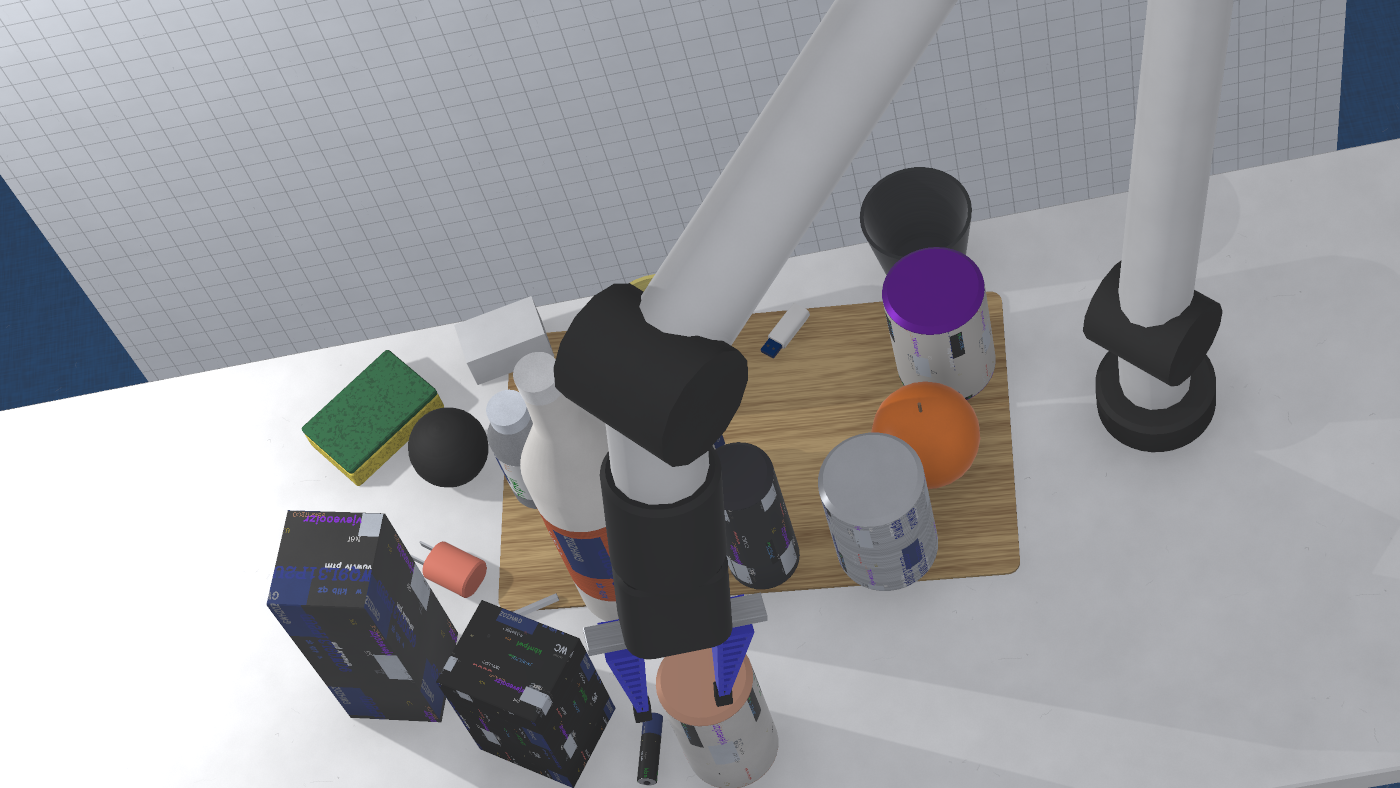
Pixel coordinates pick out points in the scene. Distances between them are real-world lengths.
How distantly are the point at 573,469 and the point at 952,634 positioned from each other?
1.043 ft

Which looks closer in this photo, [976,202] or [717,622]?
[717,622]

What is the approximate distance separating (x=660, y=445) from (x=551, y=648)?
520 millimetres

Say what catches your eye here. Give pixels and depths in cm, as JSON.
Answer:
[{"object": "charger", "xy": [453, 568], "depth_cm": 188.4}, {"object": "box", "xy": [362, 614], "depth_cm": 169.3}]

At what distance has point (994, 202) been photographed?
8.344 feet

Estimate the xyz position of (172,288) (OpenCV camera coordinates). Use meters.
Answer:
(-0.519, -0.104, 2.509)

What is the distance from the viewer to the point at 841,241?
2.571 meters

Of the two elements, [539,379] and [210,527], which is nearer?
[539,379]

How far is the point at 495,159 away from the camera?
2.391 metres

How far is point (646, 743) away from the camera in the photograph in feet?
5.898

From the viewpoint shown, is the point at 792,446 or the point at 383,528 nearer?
the point at 383,528

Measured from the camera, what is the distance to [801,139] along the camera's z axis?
1.238 m

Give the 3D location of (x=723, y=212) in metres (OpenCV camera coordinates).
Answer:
(0.011, -0.089, 1.243)

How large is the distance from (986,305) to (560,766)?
0.448m

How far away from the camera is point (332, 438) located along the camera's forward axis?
195.7cm

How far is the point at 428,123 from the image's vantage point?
7.656 feet

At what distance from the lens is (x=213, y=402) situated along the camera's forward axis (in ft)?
6.649

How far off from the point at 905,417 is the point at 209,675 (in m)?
0.554
